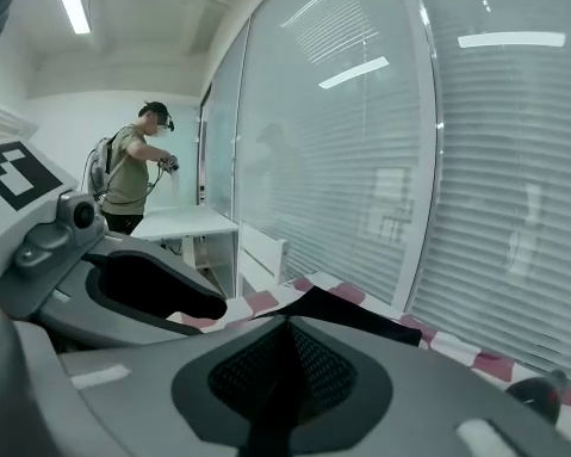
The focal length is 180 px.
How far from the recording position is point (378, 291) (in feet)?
1.300

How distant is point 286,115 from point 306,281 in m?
0.613

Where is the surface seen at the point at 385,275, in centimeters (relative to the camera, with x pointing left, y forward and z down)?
(-23.4, 38.1, 10.9)

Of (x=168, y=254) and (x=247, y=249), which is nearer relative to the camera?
(x=168, y=254)

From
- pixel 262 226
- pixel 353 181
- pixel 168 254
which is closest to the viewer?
pixel 168 254

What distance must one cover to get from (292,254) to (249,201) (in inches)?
17.11

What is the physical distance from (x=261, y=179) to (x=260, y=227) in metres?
0.230

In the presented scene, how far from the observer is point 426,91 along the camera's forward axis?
9.65 inches

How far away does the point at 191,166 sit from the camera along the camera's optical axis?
2.619 metres

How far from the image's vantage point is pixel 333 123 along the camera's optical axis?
1.542ft

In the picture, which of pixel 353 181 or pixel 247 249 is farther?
pixel 247 249

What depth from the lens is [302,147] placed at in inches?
23.21

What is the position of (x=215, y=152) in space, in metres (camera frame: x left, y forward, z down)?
(0.652, 1.549, -0.704)

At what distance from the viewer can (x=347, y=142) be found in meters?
0.441

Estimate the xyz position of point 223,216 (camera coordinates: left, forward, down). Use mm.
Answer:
(480, 1362, -93)

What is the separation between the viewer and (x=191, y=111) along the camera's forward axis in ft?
7.929

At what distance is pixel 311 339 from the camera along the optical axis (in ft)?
0.277

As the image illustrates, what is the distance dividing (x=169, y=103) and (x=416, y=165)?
3.344 meters

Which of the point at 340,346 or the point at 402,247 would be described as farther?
the point at 402,247

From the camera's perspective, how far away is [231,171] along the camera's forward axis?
3.842 feet

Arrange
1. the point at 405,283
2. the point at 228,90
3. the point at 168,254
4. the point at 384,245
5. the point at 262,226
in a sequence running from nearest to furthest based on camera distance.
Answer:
the point at 168,254
the point at 405,283
the point at 384,245
the point at 262,226
the point at 228,90

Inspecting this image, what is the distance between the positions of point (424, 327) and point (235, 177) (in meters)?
1.157

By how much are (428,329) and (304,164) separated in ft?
1.860
